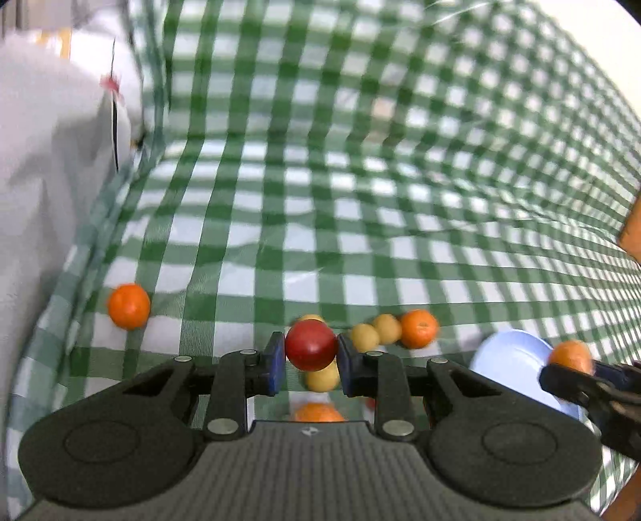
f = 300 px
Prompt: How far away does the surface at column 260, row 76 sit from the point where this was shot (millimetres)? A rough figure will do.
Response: Approx. 350 mm

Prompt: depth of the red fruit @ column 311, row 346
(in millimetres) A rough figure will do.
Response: Approx. 138 mm

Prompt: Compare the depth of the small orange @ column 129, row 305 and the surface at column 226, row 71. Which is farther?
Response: The surface at column 226, row 71

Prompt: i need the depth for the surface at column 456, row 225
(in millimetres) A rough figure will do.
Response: Approx. 401 mm

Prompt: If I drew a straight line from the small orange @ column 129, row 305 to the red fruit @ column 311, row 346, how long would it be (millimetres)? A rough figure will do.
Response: Approx. 158 mm

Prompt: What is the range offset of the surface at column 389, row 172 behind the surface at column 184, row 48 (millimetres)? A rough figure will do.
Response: Approx. 143 mm

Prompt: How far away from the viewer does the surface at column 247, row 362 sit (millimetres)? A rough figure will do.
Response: Approx. 99 mm

